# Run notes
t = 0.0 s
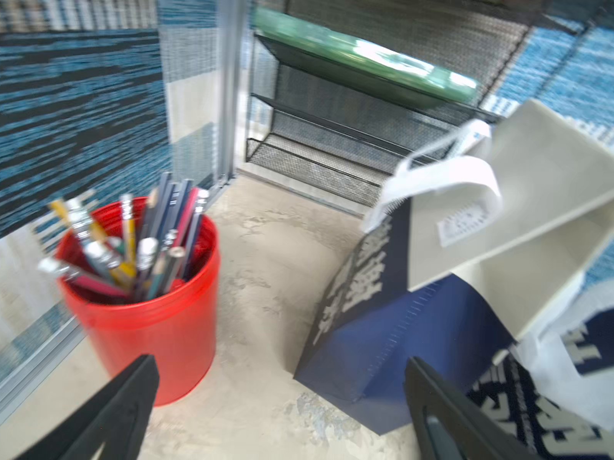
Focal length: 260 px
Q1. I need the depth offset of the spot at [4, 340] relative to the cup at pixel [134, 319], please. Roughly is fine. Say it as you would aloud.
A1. seven centimetres

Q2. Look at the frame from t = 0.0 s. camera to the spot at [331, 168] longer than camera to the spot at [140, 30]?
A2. yes

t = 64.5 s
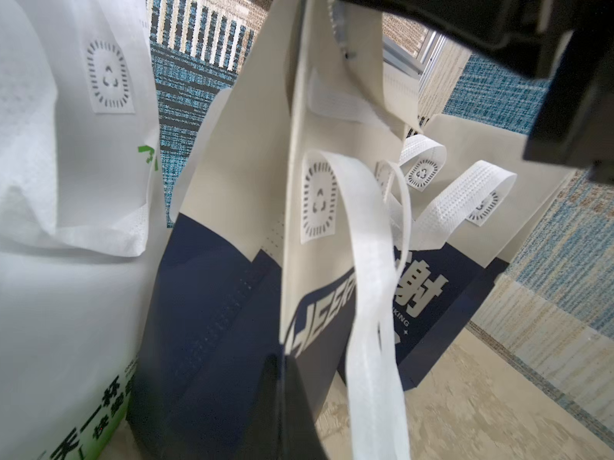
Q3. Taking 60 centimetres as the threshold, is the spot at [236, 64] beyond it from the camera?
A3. no

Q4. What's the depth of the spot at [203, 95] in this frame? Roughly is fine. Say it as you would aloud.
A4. thirty-eight centimetres

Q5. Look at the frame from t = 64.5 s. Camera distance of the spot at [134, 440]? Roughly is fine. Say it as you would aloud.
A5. seventeen centimetres

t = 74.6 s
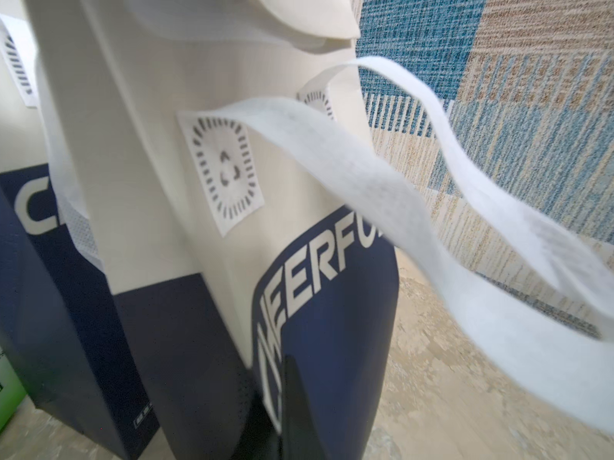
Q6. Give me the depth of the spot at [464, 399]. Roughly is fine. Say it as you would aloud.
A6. twenty-six centimetres

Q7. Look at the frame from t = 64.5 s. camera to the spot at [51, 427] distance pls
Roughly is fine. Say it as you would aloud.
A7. eleven centimetres

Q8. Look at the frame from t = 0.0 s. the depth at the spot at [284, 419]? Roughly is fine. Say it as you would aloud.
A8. twenty-six centimetres

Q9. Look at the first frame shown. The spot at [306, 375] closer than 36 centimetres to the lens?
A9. yes

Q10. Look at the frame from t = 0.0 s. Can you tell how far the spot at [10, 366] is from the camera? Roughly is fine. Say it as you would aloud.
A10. twenty-three centimetres

